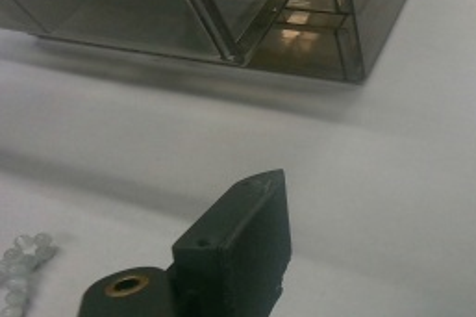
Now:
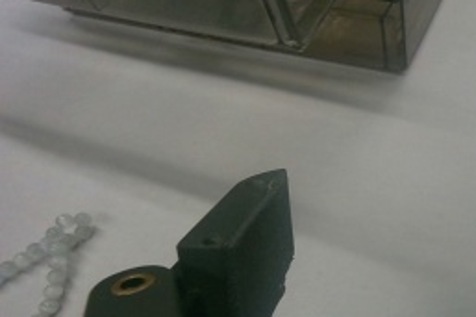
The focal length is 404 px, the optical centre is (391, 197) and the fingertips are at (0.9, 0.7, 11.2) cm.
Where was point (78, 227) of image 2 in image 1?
[38, 247]
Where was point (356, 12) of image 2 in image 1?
[312, 25]
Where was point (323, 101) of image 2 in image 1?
[285, 113]
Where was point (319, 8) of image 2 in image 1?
[262, 23]
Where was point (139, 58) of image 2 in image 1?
[104, 78]
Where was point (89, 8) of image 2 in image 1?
[40, 31]
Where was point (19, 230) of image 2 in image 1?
out of view
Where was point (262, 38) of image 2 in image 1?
[206, 54]
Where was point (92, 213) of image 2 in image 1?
[52, 233]
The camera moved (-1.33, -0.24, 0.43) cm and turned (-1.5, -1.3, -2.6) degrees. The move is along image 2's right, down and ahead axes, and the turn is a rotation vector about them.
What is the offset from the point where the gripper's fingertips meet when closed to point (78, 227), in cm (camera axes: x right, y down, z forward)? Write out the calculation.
Same point in image 1: (38, 247)
Lens distortion: small
Corrected for the turn = (38, 247) rotated by (1.5, 1.3, 2.6) degrees = (53, 220)
Shift in x = 53 - 78 = -25 px
Pixels from centre = 53 - 391 = -338 px
Depth = (focal length * move right - pixels from centre * move ahead) / shift = (404 * (-1.33) - (-338) * 0.43) / (-25) = (-537.32 - (-145.34)) / (-25) = -391.98 / (-25) = 15.7 cm
Right of the camera: about -12.3 cm
Down from the camera: about 1.1 cm
Offset = (right, down, depth) - fingertips = (-12.3, 1.1, 15.7) - (0.9, 0.7, 11.2) = (-13.2, 0.4, 4.5) cm
Between the fingers? no
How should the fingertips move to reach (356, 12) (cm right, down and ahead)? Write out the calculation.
Same point in image 1: (312, 25)
Lens distortion: small
Corrected for the turn = (312, 25) rotated by (1.5, 1.3, 2.6) degrees = (329, 10)
Shift in x = 329 - 356 = -27 px
Pixels from centre = 329 - 391 = -62 px
Depth = (focal length * move right - pixels from centre * move ahead) / shift = (404 * (-1.33) - (-62) * 0.43) / (-27) = (-537.32 - (-26.66)) / (-27) = -510.66 / (-27) = 18.9 cm
Right of the camera = (x - centre x) * depth / focal length = (356 - 391) * 18.9 / 404 = -1.6 cm
Down from the camera = (y - centre y) * depth / focal length = (12 - 197) * 18.9 / 404 = -8.7 cm
Offset = (right, down, depth) - fingertips = (-1.6, -8.7, 18.9) - (0.9, 0.7, 11.2) = (-2.5, -9.4, 7.7) cm
Between the fingers? no
